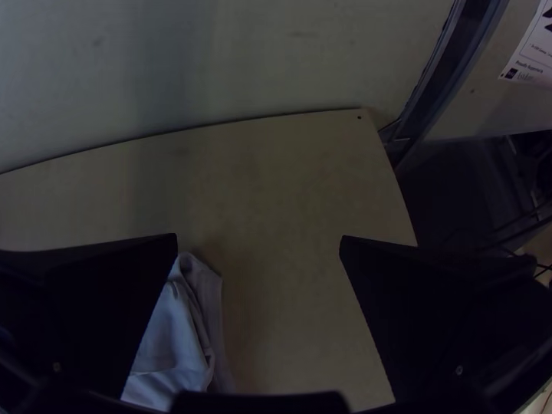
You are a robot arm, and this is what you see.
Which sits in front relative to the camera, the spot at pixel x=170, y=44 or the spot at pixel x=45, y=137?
The spot at pixel x=170, y=44.
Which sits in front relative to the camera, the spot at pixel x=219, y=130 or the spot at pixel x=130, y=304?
The spot at pixel x=130, y=304.
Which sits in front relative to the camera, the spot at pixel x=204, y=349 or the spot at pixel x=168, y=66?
The spot at pixel x=204, y=349.
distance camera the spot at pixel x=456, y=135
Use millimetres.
557 millimetres.
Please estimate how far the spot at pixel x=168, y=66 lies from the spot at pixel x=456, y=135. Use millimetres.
676 millimetres.
